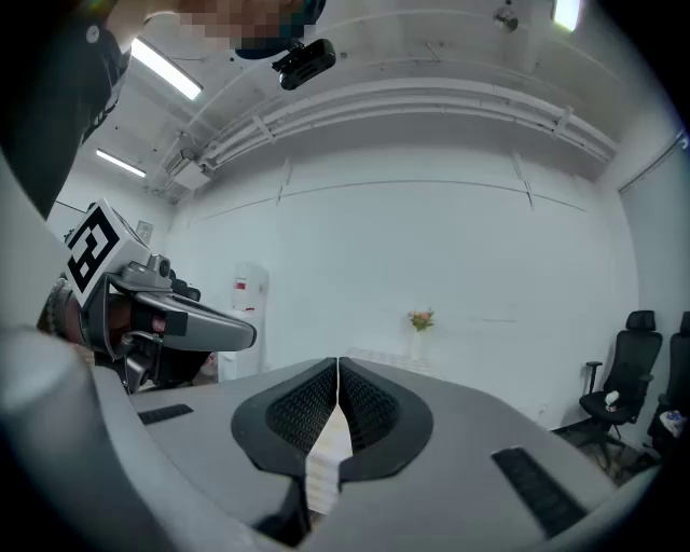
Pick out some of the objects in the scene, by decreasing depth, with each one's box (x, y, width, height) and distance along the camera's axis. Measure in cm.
- white vase: [409, 330, 14, 30], 94.4 cm
- flower bouquet: [409, 309, 25, 23], 90.8 cm

